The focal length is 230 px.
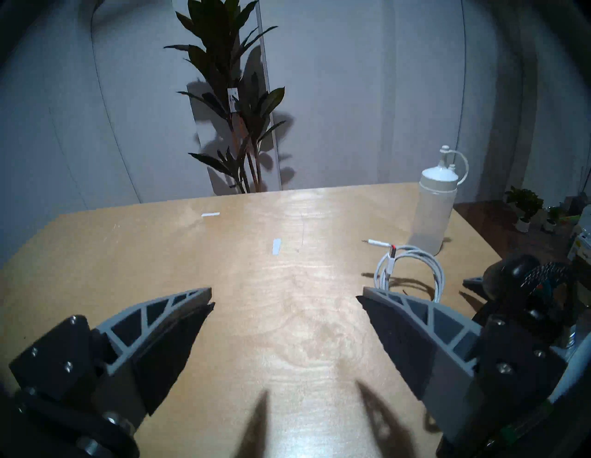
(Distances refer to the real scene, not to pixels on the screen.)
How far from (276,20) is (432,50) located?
1.00 metres

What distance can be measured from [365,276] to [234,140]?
1298 millimetres

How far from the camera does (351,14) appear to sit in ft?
3.94

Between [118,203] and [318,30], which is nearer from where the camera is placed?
[318,30]

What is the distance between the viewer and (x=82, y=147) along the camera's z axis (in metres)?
1.45

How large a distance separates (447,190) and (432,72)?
1489mm

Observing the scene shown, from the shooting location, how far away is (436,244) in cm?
31.7

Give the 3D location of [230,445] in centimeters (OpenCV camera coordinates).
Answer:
(-5.3, 18.9, 16.1)

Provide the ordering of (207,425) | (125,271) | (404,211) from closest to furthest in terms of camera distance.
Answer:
1. (207,425)
2. (125,271)
3. (404,211)

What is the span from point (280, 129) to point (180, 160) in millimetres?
820

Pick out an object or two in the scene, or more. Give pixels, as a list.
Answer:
- cable (412, 271)

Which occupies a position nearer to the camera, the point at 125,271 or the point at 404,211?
the point at 125,271

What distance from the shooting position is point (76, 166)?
1.52 metres

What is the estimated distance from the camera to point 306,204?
51.5 centimetres

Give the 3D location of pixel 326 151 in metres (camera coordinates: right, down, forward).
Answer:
(0.275, -0.582, 1.702)

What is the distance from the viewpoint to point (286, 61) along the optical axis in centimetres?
138.3

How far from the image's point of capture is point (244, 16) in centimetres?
93.0

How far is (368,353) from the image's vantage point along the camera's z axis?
0.731 feet
